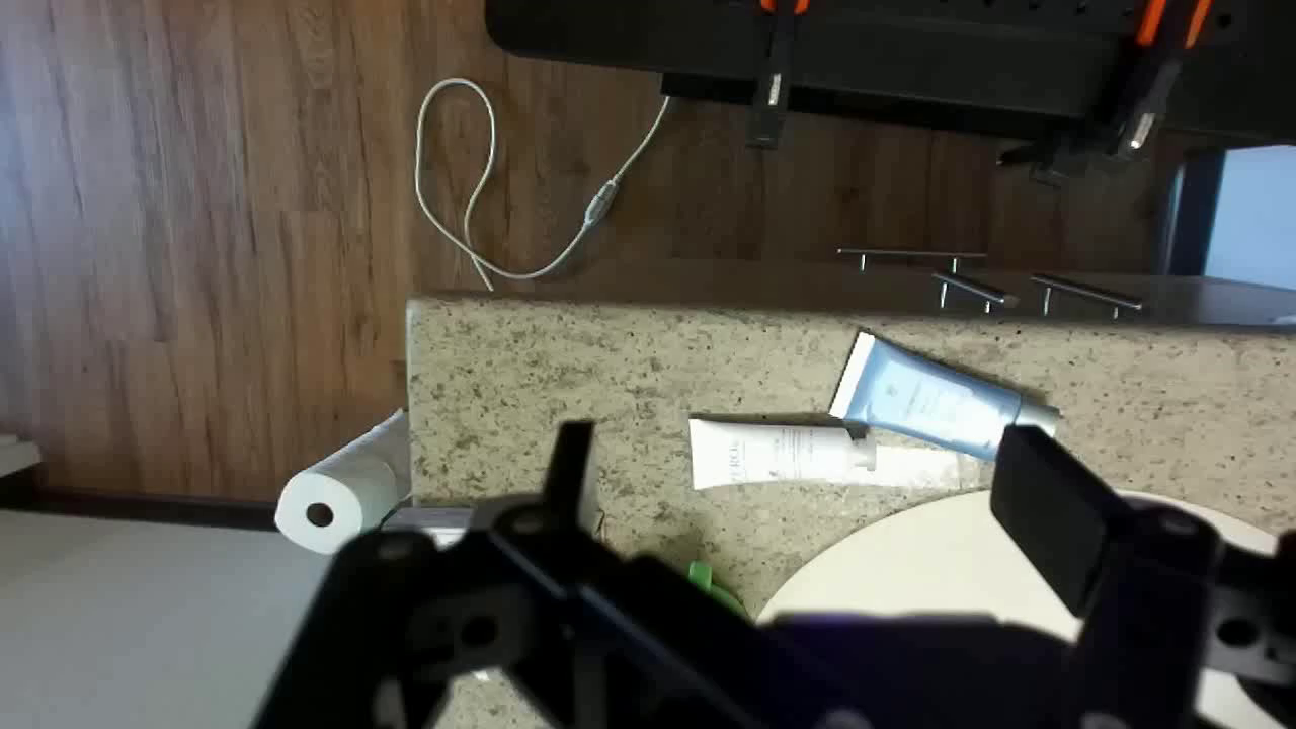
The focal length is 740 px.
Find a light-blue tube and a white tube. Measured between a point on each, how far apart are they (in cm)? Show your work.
Light-blue tube: at (902, 393), depth ≈ 43.5 cm
White tube: at (744, 454), depth ≈ 45.0 cm
Difference across the image ≈ 9.8 cm
Depth difference = 45.0 - 43.5 = 1.5 cm
Total distance = sqrt(difference across the image^2 + depth difference^2) = sqrt(9.8^2 + 1.5^2) = 9.9 cm
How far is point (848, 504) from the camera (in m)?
0.471
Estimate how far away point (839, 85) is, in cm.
45.0
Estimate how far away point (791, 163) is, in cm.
113.7
